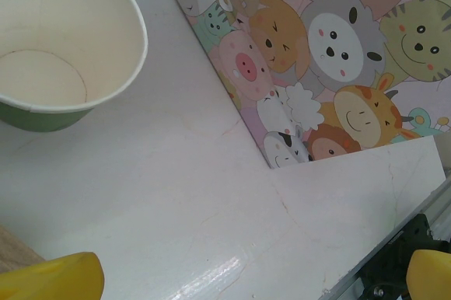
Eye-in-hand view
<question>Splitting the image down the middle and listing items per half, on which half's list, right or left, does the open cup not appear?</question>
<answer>right</answer>
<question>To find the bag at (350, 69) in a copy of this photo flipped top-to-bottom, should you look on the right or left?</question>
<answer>right</answer>
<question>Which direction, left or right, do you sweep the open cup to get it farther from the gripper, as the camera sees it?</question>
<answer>left</answer>
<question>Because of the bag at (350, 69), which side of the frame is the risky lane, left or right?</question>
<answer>right</answer>
